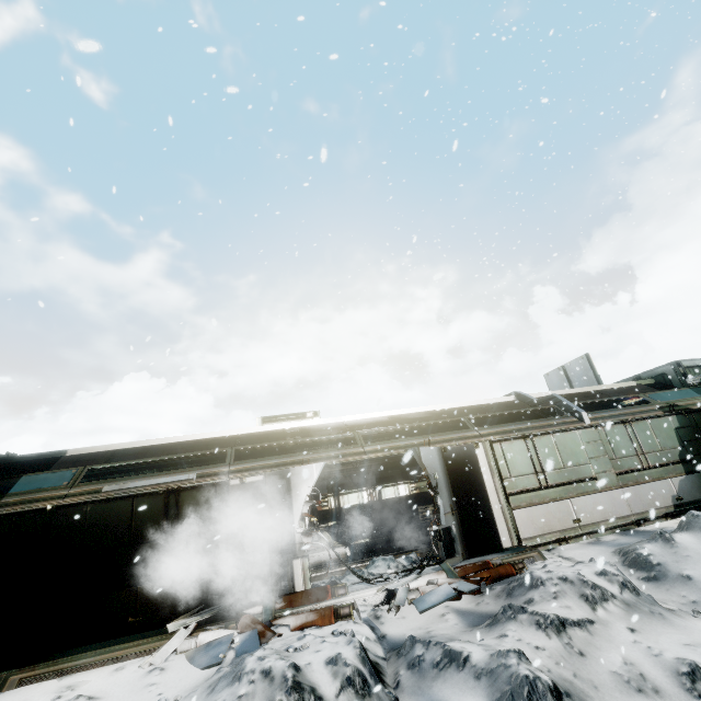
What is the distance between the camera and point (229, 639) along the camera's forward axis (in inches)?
242

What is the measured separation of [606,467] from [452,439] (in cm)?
458

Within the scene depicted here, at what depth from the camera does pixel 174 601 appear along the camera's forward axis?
24.1 ft

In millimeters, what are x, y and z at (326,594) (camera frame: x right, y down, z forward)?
(-488, 5055, 7270)

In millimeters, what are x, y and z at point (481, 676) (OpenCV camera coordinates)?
(1589, 3955, 4254)

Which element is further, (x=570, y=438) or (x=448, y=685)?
(x=570, y=438)

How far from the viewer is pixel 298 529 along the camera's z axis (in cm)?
784

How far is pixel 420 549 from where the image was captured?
13.2 meters

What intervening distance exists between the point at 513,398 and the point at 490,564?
7.80 meters

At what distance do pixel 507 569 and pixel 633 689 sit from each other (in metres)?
3.08

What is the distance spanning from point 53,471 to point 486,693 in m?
10.3

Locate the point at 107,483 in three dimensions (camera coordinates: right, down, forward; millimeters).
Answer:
(-5878, 3224, 8492)

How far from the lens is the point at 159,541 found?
25.3ft

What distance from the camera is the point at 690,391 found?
1323 cm

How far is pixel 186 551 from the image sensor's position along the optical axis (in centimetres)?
773

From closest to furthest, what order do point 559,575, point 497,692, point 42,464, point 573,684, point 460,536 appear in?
point 497,692 < point 573,684 < point 559,575 < point 460,536 < point 42,464

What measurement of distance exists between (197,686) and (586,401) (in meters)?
13.3

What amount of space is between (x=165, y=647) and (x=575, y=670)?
6.49 metres

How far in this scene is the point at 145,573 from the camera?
7449 mm

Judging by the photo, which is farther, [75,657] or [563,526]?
[563,526]

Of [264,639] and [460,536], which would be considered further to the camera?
[460,536]

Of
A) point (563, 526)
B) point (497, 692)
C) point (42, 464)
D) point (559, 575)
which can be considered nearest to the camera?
point (497, 692)

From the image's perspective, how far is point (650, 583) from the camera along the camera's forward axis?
22.3ft
